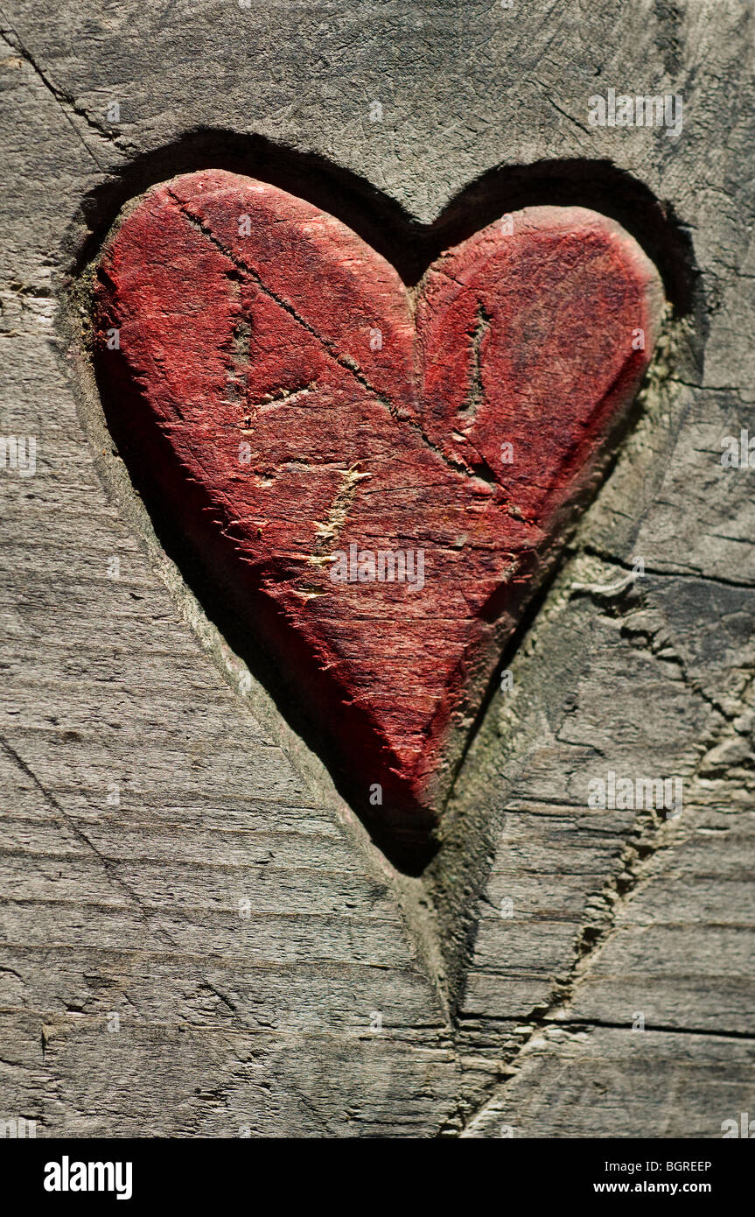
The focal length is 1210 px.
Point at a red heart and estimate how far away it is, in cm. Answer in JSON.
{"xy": [372, 443], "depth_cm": 19.6}
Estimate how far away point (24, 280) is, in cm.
19.2
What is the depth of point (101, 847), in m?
0.200
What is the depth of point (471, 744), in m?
0.210
